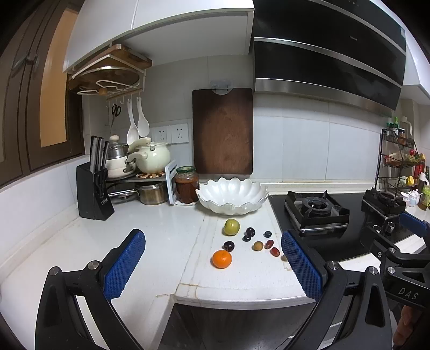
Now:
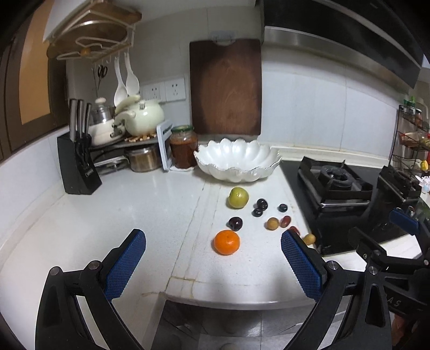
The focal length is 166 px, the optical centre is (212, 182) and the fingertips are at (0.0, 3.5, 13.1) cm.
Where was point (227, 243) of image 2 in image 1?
[222, 258]
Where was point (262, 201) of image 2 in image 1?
[250, 229]
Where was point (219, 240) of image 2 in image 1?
[216, 257]
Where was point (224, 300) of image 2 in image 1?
[220, 299]
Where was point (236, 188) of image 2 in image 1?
[230, 219]
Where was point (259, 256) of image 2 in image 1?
[247, 269]
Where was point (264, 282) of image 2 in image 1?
[251, 287]
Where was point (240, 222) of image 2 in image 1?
[232, 245]
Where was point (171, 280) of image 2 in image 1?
[180, 286]
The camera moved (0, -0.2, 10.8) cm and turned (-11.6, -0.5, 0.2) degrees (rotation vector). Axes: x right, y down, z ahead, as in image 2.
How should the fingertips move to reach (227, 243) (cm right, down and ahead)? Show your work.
Match in image 1: (222, 258)
Lens distortion: too large to triangulate
Estimated depth ~ 26.5 cm
Right of the camera ~ 2.5 cm
Down from the camera ~ 10.2 cm
Offset = (right, down, depth) - fingertips = (2.5, 10.2, 26.5) - (0.0, 3.5, 13.1) = (2.5, 6.7, 13.4) cm
Is that point where the fingertips would close? no
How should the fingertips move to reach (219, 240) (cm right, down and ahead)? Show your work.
Match in image 1: (216, 257)
Lens distortion: too large to triangulate
Estimated depth ~ 27.0 cm
Right of the camera ~ 1.2 cm
Down from the camera ~ 9.9 cm
Offset = (right, down, depth) - fingertips = (1.2, 9.9, 27.0) - (0.0, 3.5, 13.1) = (1.2, 6.4, 13.9) cm
Is that point where the fingertips would close? no
